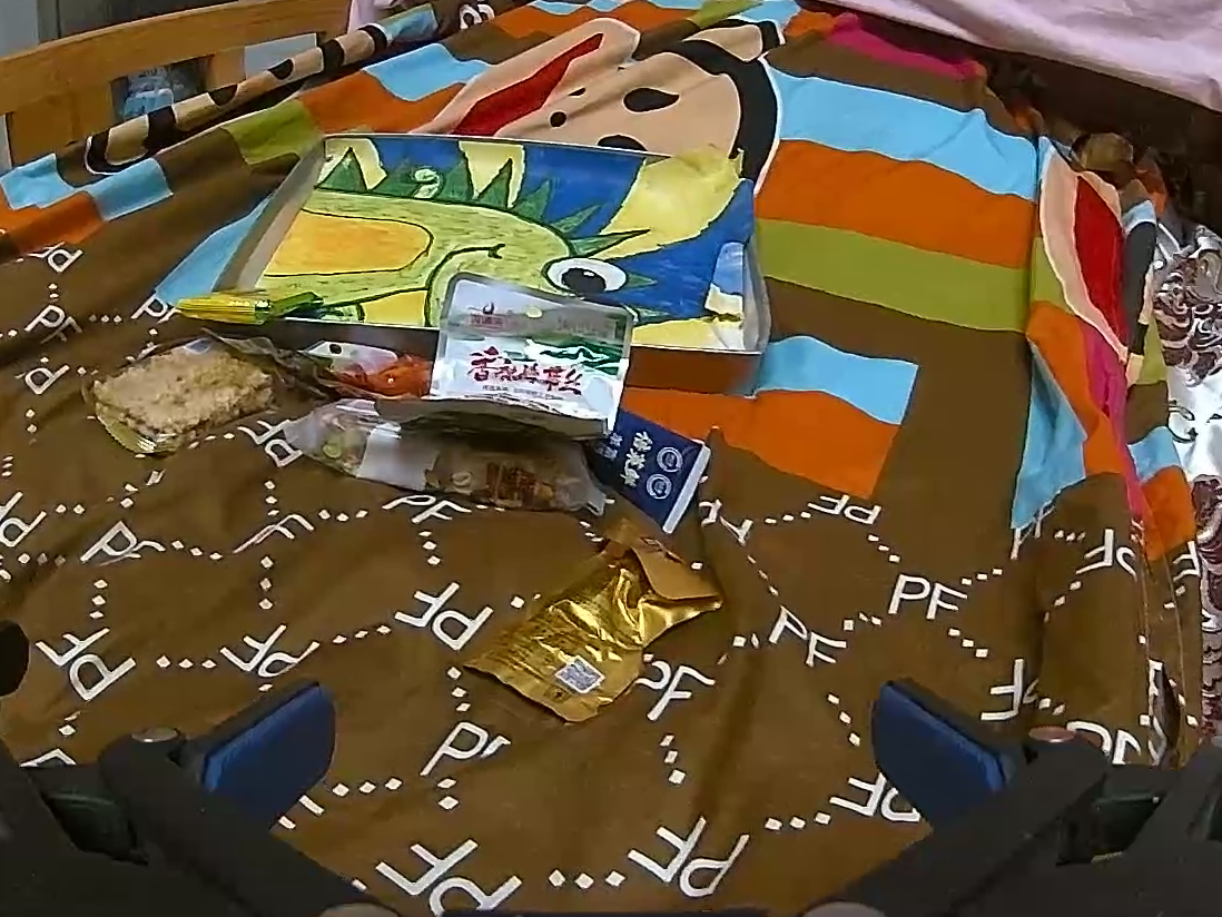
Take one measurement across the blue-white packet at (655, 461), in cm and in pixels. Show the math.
Real size ≈ 4.1 cm
Opposite edges: (625, 499), (677, 434)
Apparent size = √((677 - 625)² + (499 - 434)²) = 83 px
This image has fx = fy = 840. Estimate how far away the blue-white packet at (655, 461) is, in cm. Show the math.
Depth = focal length · real size / apparent size = 840 · 4.1 / 83 = 41.5 cm
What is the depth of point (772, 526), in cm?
38.2
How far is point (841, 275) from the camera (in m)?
0.58
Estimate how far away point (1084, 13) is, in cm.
56.6
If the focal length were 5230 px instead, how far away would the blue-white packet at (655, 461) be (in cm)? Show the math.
Depth = focal length · real size / apparent size = 5230 · 4.1 / 83 = 258.3 cm
